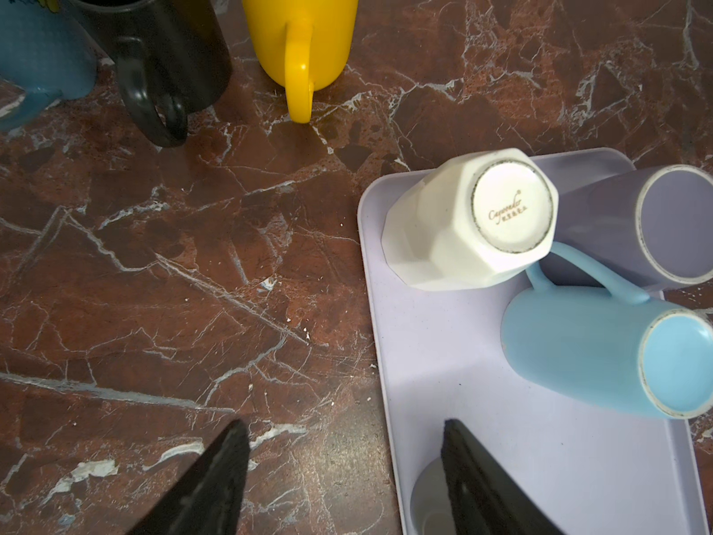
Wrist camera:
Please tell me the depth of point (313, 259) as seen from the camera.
25.5 cm
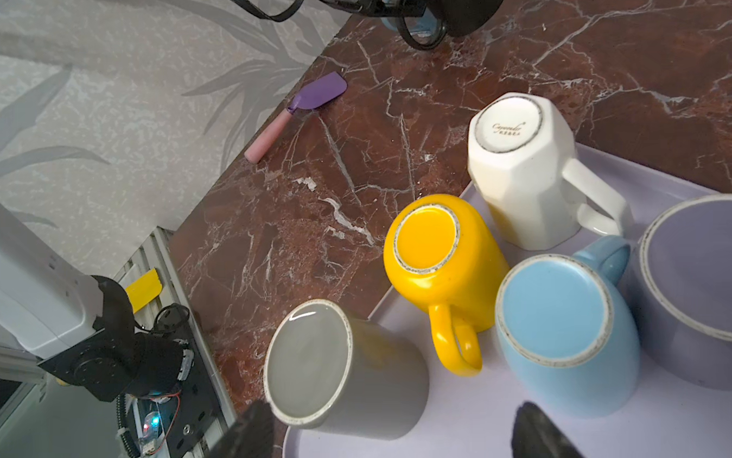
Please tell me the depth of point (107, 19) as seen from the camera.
55.1 cm
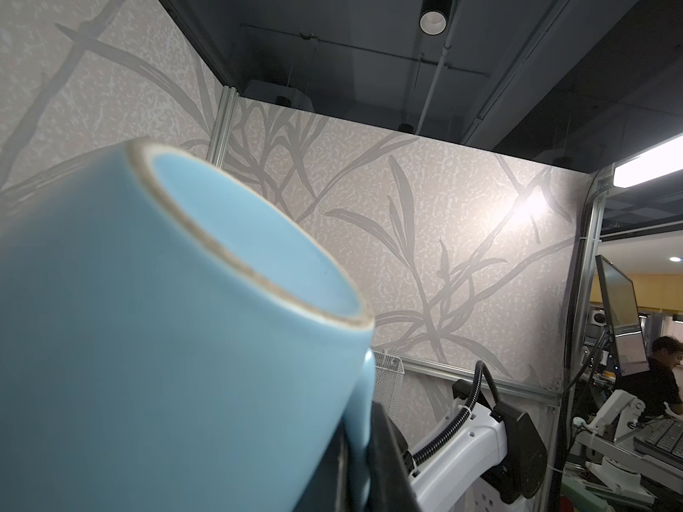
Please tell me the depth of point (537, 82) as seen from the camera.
238.3 cm
